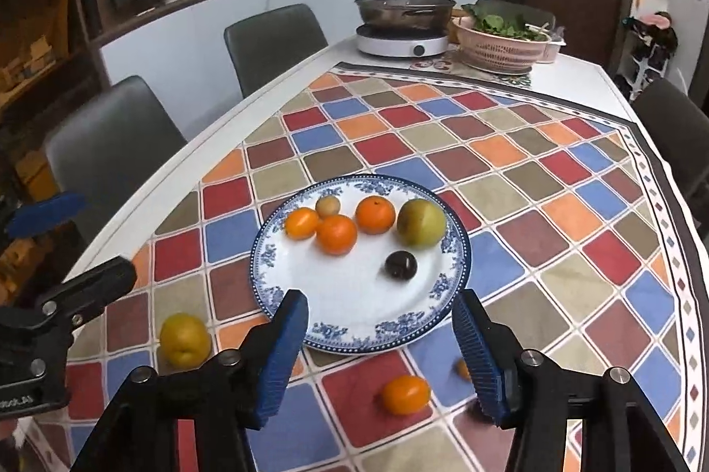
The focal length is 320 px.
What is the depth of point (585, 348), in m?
0.229
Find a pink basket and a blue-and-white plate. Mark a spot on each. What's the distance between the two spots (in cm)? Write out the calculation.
Pink basket: pixel (500, 53), depth ~ 60.8 cm
Blue-and-white plate: pixel (362, 310), depth ~ 27.0 cm
Offset across the image ~ 51.6 cm
Depth offset = 60.8 - 27.0 = 33.8 cm
Distance = sqrt(offset across the image**2 + depth offset**2) = sqrt(51.6**2 + 33.8**2) = 61.7 cm
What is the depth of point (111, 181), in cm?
59.7
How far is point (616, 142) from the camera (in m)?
0.474
